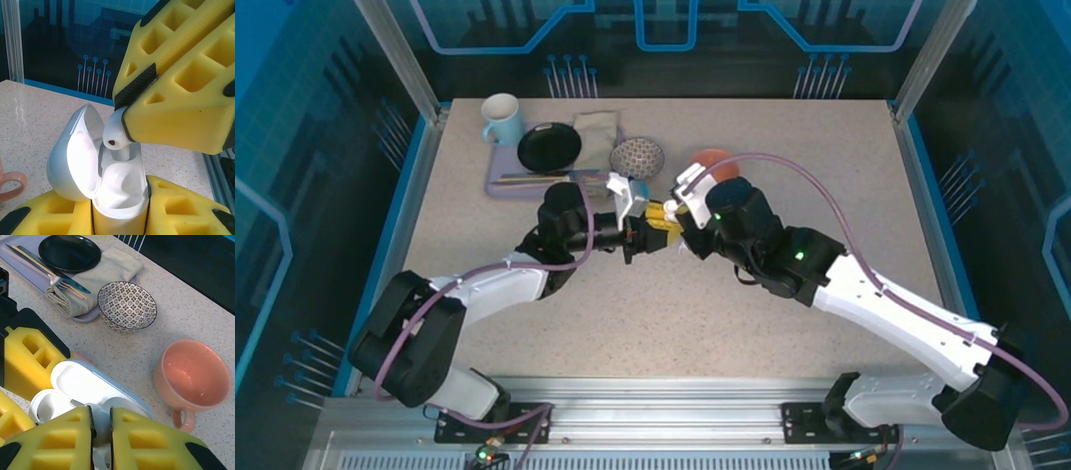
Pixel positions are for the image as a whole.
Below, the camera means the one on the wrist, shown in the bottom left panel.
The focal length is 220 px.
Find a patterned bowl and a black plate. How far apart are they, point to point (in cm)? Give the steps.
Patterned bowl: at (127, 305), depth ≈ 46.8 cm
Black plate: at (70, 252), depth ≈ 53.2 cm
Difference across the image ≈ 19.0 cm
Depth difference = 53.2 - 46.8 = 6.4 cm
Distance = sqrt(difference across the image^2 + depth difference^2) = sqrt(19.0^2 + 6.4^2) = 20.0 cm
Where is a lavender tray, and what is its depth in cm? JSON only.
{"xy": [26, 273], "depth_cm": 48.7}
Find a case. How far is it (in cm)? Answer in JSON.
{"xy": [87, 389], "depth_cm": 11.1}
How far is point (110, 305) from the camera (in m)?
0.46
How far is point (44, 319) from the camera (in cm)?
43.6
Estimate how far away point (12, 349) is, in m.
0.12
